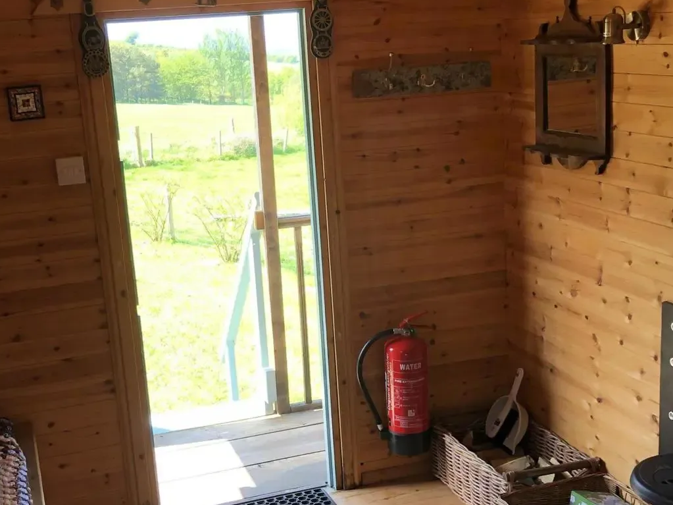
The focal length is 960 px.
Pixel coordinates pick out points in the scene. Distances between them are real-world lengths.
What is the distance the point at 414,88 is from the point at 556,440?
63.9 inches

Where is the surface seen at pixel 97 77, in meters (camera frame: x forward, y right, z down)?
(3.66, -0.92, -0.67)

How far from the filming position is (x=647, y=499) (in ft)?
9.16

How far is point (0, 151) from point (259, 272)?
6.74 ft

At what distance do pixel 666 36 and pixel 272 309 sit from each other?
2687 mm

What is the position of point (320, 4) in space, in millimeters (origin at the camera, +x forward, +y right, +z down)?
(3893, -67, -996)

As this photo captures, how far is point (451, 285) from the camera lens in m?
4.32

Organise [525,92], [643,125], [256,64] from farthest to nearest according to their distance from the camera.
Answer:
[256,64] → [525,92] → [643,125]

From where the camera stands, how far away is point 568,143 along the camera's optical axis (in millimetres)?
3801

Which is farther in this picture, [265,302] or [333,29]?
[265,302]

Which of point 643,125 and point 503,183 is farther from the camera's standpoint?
point 503,183

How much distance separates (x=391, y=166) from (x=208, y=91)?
5.29 feet

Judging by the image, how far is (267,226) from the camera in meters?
5.07

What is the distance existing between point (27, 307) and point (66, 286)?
0.56 ft

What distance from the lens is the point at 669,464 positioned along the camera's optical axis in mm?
2922

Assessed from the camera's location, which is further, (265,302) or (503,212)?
(265,302)

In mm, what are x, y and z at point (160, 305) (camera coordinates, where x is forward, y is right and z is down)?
(6970, -1288, 390)

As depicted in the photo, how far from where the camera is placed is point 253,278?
5.45 meters

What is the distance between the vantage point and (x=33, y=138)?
365cm

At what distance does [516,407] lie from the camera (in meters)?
4.33

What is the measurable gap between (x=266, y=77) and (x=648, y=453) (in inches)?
103

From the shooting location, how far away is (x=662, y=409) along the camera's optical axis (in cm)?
344

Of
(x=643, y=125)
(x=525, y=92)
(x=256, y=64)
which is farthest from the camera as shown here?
(x=256, y=64)
